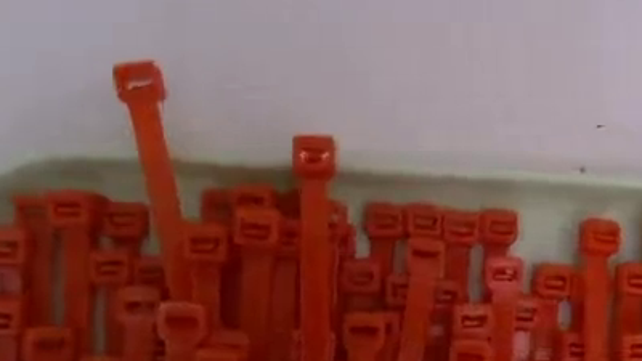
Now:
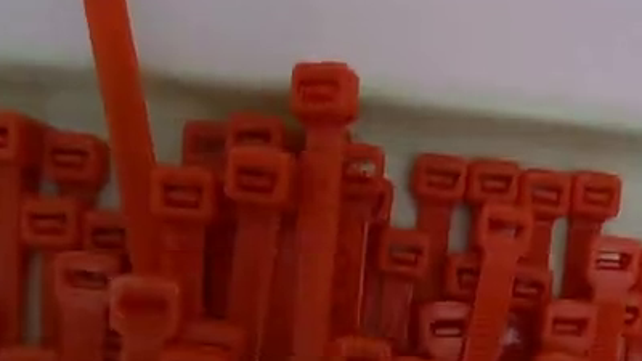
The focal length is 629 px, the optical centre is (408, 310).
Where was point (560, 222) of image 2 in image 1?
[478, 248]
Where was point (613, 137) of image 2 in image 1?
[512, 184]
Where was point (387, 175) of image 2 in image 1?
[349, 221]
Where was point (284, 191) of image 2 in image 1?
[275, 237]
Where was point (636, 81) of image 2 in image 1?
[529, 141]
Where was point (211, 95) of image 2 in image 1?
[219, 172]
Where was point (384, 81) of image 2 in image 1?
[343, 152]
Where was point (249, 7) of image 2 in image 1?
[243, 104]
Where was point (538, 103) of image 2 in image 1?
[457, 162]
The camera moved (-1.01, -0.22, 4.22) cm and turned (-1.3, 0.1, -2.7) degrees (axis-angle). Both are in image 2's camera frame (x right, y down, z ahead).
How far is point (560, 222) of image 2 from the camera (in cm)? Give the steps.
Match in image 1: (478, 248)
Lens distortion: small
Without the rotation = (478, 248) rotated by (1.3, -0.1, 2.7) degrees = (480, 237)
Disparity in x = 480 - 560 = -80 px
Pixels from centre = 480 - 408 = 72 px
Depth = (focal length × move right - pixels from centre × move ahead) / disparity = (629 × (-1.01) - 72 × 4.22) / (-80) = (-635.29 - 303.84) / (-80) = -939.13 / (-80) = 11.7 cm
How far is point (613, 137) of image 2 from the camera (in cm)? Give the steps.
Match in image 1: (512, 184)
Lens distortion: small
Without the rotation = (512, 184) rotated by (1.3, -0.1, 2.7) degrees = (518, 174)
Disparity in x = 518 - 613 = -95 px
Pixels from centre = 518 - 408 = 110 px
Depth = (focal length × move right - pixels from centre × move ahead) / disparity = (629 × (-1.01) - 110 × 4.22) / (-95) = (-635.29 - 464.2) / (-95) = -1099.49 / (-95) = 11.6 cm
